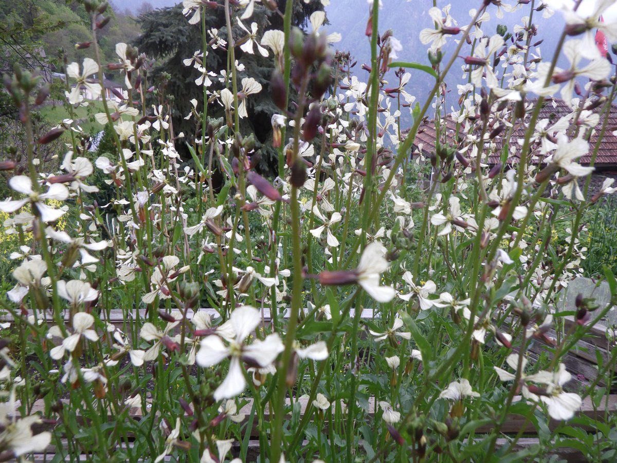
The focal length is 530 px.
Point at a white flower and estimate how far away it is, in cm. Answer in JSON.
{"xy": [238, 351], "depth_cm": 15.7}
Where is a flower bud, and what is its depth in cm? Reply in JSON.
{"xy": [278, 90], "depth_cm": 16.0}
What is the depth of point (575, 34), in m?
0.179
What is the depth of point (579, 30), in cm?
17.7
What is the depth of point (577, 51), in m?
0.180
